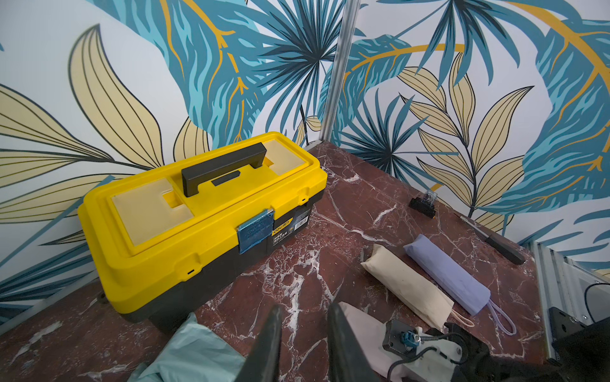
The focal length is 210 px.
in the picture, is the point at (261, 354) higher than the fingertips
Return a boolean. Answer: False.
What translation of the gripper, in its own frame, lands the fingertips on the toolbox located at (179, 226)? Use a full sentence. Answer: In gripper coordinates, the offset from the fingertips to the toolbox located at (179, 226) is 157mm to the left, 70mm down and 157mm forward.
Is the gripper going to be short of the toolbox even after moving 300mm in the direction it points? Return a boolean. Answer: False
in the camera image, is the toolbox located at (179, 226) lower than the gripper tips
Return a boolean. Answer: False.
